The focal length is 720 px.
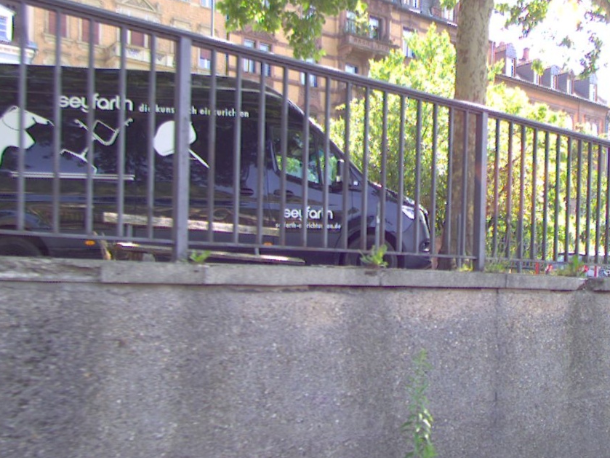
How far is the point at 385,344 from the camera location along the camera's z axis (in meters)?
3.73

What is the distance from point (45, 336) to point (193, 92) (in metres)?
1.20

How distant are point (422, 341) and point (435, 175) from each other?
37.0 inches

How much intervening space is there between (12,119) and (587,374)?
7.22 m

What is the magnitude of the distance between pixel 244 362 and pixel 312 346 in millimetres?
400

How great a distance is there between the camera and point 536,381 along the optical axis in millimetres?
4434

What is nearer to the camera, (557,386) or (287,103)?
(287,103)

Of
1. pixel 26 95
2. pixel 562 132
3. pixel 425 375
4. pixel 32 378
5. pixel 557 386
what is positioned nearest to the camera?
pixel 32 378

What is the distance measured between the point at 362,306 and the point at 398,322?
0.27m

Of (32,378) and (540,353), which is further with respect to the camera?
(540,353)

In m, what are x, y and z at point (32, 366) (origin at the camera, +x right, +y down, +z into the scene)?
(-1.00, 0.50, 2.75)

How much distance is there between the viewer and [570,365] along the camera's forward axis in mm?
4672

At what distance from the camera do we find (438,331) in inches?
156

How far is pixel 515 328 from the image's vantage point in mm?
4353

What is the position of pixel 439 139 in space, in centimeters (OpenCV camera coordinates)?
(79, -50, 423)

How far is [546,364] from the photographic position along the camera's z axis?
4503 mm

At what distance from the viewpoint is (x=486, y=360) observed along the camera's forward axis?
164 inches

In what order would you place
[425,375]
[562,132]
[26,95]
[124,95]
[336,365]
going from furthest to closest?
[562,132] > [425,375] > [336,365] > [124,95] > [26,95]

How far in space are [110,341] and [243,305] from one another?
0.62 metres

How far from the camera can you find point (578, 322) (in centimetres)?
474

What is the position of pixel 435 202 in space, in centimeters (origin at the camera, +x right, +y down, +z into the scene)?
(76, -15, 416)

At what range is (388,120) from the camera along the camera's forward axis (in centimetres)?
401

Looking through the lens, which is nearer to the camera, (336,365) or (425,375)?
(336,365)
